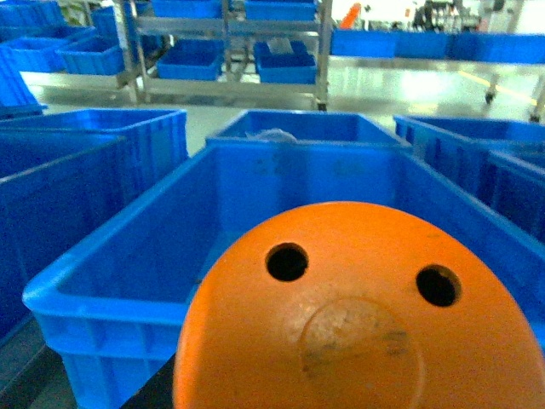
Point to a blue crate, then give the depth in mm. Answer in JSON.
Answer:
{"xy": [129, 281], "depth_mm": 269}

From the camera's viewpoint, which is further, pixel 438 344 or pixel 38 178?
pixel 38 178

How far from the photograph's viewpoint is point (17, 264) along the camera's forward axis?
35.9 centimetres

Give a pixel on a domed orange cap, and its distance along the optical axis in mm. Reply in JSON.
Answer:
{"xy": [358, 316], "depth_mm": 65}

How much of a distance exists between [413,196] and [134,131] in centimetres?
53.7

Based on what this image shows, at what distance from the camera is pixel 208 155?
0.506 metres

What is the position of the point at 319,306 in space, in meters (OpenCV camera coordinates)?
(0.008, 0.018, 0.067)

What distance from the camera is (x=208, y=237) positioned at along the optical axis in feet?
1.704

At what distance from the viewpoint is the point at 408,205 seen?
0.499m

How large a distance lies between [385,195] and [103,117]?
2.889ft

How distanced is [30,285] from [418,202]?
427 mm

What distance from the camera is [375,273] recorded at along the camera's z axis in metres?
0.072

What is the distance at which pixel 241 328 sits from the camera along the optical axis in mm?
66

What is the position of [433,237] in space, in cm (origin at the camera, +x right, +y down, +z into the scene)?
(3.6, 0.6, 8.0)

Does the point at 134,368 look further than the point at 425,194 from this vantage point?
No

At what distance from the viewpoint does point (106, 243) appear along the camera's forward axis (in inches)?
9.18

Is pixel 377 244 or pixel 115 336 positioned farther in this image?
pixel 115 336

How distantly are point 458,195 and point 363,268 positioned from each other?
0.331m

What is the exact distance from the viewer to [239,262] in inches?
3.05
